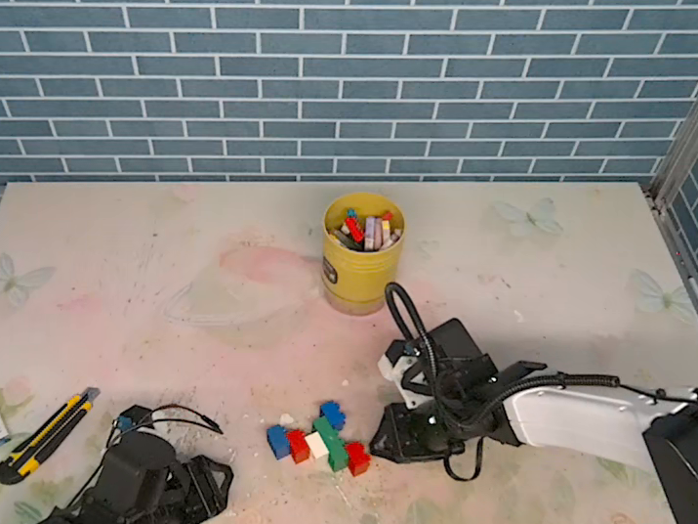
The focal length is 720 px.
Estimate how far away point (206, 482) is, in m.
0.791
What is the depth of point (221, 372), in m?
1.011
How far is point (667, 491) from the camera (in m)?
0.509
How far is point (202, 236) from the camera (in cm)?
117.6
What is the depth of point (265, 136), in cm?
118.1
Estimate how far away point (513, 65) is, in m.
1.079
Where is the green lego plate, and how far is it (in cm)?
(334, 442), 90.9 cm
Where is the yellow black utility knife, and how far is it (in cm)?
(24, 459), 90.5 cm
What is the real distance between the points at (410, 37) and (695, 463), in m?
0.727
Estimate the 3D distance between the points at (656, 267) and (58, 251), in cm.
95.8
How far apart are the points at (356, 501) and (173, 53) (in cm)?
67.8
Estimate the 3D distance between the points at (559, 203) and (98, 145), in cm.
79.2
